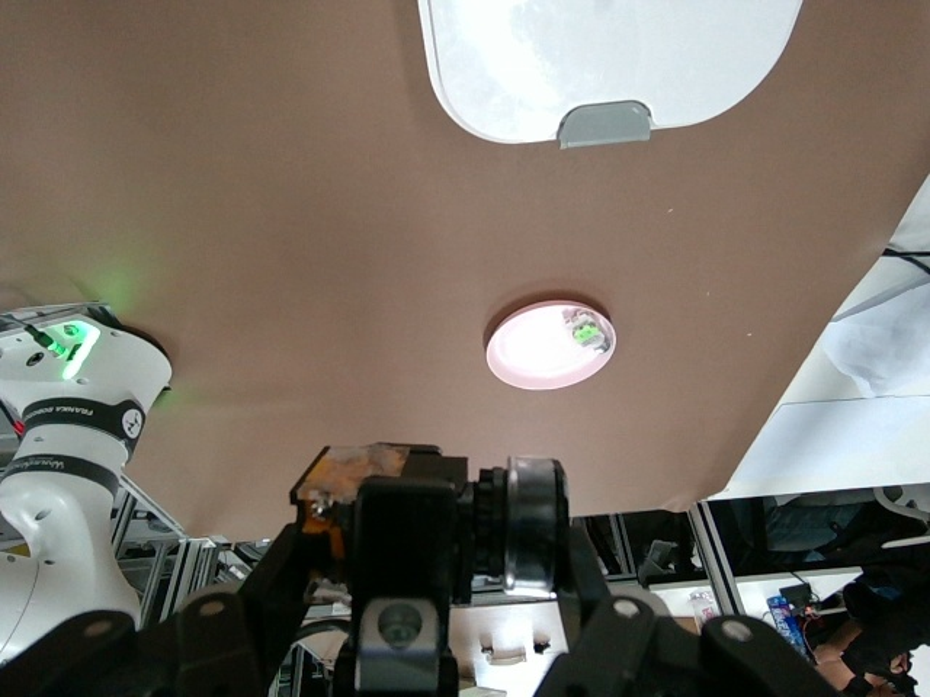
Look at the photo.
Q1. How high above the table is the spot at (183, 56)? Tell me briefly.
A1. Its height is 0.0 cm.

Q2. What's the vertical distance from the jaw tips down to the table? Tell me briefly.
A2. The tips are 46.9 cm up.

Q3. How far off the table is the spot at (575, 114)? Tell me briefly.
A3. Its height is 15.5 cm.

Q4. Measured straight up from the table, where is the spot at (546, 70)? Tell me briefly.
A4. It's 15.4 cm up.

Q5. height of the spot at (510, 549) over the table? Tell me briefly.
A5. Its height is 47.8 cm.

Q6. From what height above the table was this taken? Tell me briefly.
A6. The camera is at 52.6 cm.

